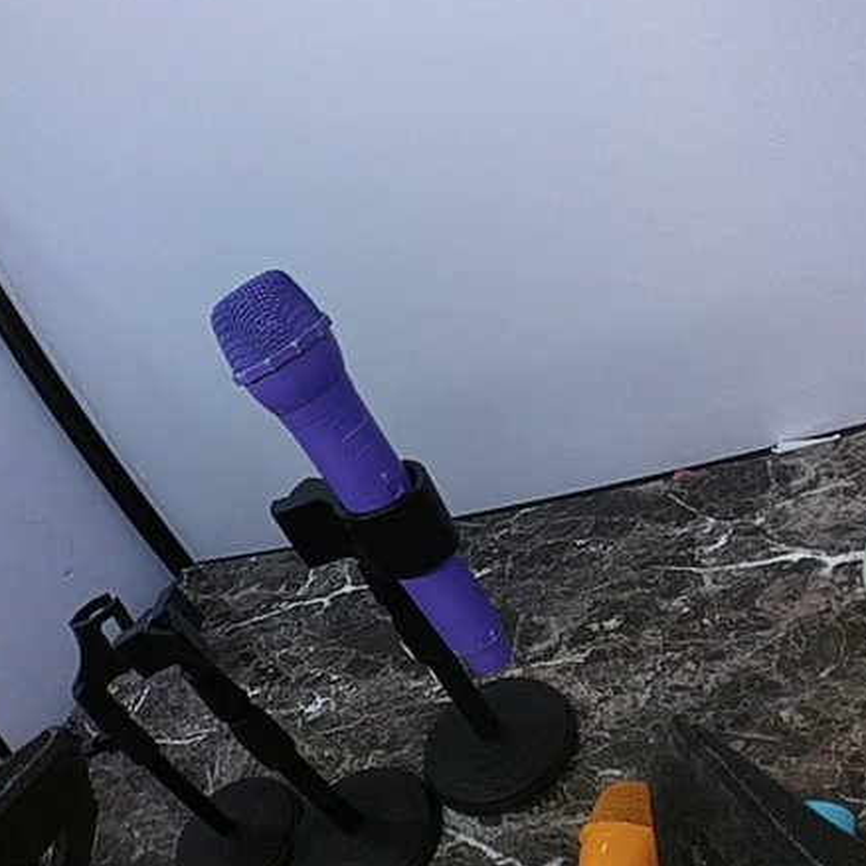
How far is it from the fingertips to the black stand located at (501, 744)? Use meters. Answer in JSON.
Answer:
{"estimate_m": 0.358}
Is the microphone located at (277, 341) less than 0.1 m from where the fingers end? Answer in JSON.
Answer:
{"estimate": false}
